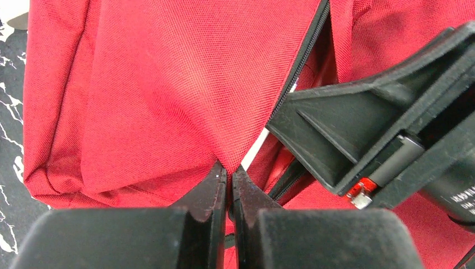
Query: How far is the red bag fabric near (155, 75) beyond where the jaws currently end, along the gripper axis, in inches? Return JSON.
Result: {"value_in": 1.7}
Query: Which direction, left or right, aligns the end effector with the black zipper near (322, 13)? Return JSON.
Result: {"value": "right"}
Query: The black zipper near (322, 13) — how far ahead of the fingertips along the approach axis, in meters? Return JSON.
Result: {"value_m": 0.070}
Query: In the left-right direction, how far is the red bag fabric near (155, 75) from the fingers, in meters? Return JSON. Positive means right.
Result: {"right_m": -0.046}
